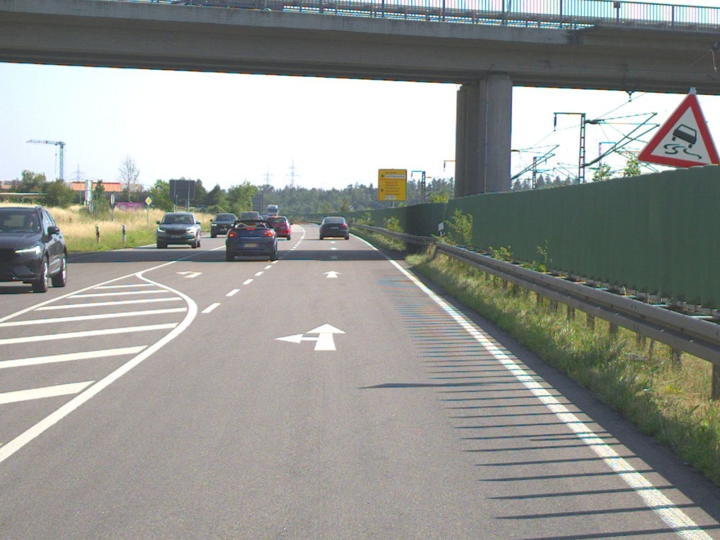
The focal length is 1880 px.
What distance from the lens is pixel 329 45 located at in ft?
213

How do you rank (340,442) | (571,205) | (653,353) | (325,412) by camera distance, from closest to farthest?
(340,442), (325,412), (653,353), (571,205)

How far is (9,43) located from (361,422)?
49403mm

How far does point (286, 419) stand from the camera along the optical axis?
45.0ft

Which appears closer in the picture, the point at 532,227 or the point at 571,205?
the point at 571,205

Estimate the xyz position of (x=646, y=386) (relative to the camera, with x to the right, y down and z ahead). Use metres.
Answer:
(2.35, 0.95, 15.42)

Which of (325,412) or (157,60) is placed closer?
(325,412)

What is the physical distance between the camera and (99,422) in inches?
531

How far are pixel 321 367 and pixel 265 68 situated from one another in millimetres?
58944

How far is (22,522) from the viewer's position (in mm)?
9339

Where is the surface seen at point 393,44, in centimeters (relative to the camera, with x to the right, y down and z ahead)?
(118, -788, 6594)

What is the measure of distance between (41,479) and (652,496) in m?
3.43

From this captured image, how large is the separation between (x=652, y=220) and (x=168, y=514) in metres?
11.1

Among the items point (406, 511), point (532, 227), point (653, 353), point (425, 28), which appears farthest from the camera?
point (425, 28)

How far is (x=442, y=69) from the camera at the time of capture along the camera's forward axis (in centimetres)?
7342

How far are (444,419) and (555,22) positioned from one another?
180ft

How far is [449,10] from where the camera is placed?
66359 mm

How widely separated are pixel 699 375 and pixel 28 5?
44.8 metres

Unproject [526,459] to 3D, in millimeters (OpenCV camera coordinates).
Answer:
(1033, 1164, 11651)

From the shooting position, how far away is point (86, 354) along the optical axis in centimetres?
1941

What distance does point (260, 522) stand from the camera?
30.4 feet

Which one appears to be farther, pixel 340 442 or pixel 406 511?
pixel 340 442

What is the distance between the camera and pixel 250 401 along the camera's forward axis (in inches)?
593
